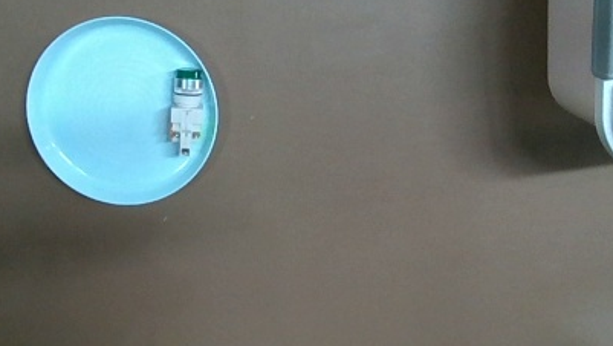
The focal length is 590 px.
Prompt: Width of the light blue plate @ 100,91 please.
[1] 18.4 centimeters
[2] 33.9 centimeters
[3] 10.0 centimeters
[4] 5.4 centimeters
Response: 1

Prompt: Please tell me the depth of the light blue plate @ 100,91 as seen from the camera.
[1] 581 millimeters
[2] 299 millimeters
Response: 1

